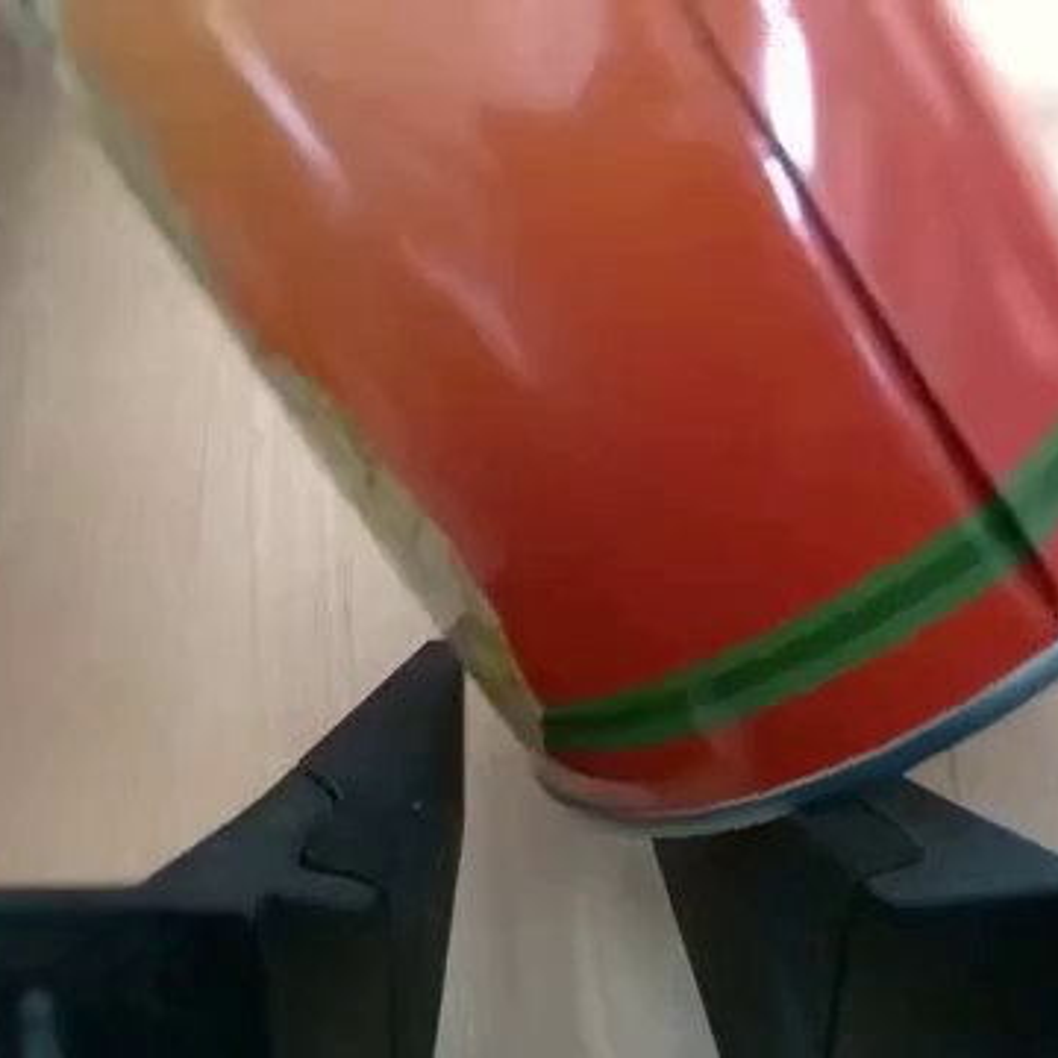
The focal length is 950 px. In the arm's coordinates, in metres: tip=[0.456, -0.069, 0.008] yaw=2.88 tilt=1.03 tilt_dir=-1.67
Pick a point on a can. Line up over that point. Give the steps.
Can: at (689, 333)
Where the gripper would land: (594, 742)
Error right in the image ≈ 0.018 m
Error up in the image ≈ -0.003 m
Image right, in the arm's axes = (cos(yaw), sin(yaw)) = (cos(2.88), sin(2.88)) = (-0.966, 0.259)
Image up, in the arm's axes = (-sin(yaw), cos(yaw)) = (-0.259, -0.966)
Move = error right × image right + error up × image up = 0.018 × (-0.966, 0.259) + (-0.003) × (-0.259, -0.966) = (-0.017, 0.008) m
Target = tip + move = (0.456, -0.069) + (-0.017, 0.008) = (0.439, -0.061) m
Distance to move = √((-0.017)² + 0.008²) = 0.019 m
Lined up before moving (within 0.02 m)? 0.019 < 0.02, so yes
